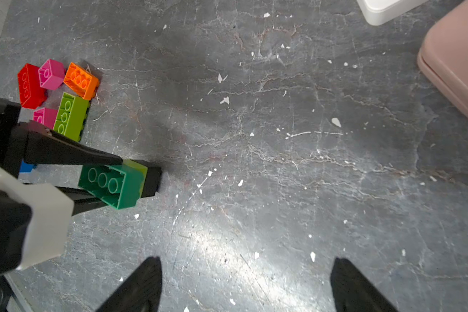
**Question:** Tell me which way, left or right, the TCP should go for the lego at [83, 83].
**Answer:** left

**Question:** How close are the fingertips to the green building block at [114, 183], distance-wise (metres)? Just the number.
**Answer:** 0.188

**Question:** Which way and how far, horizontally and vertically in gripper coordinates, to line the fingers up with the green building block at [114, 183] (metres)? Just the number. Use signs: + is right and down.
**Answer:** -0.132, 0.056

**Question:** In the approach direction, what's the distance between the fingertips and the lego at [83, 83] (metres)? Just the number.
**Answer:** 0.271

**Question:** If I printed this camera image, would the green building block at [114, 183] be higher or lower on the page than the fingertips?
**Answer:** higher

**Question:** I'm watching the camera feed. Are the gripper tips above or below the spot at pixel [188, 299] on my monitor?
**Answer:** above

